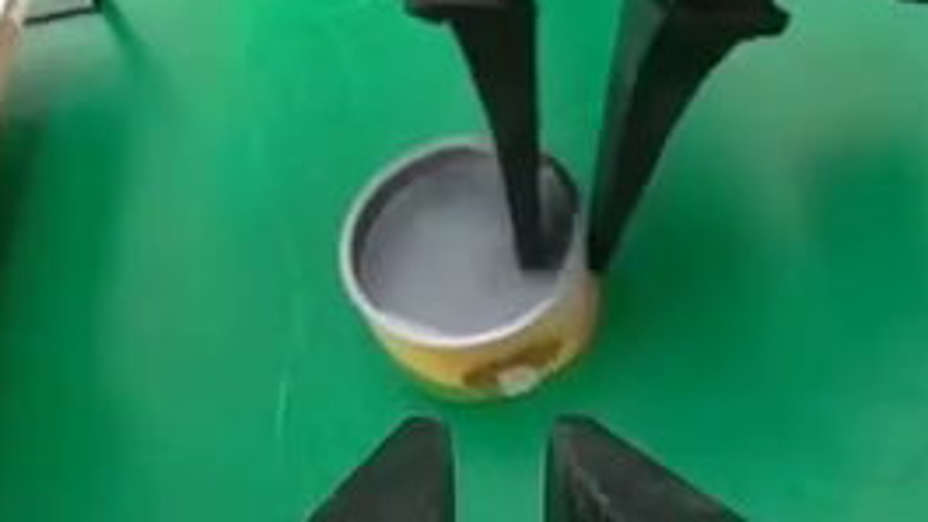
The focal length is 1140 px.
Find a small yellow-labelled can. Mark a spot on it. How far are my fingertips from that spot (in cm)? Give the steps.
Where the fingertips would meet: pixel (500, 465), depth ≈ 11.0 cm
Small yellow-labelled can: pixel (481, 324), depth ≈ 29.0 cm
Forward = object depth − fingertip depth = 29.0 − 11.0 = 18.0 cm
Right of the fingertips ≈ 1.2 cm
Down from the fingertips ≈ -0.4 cm
Straight-line distance = √(forward² + right² + down²) = √(18.0² + 1.2² + (-0.4)²) = 18.0 cm
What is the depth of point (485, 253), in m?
0.299
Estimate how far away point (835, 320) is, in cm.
28.1
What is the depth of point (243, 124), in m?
0.374
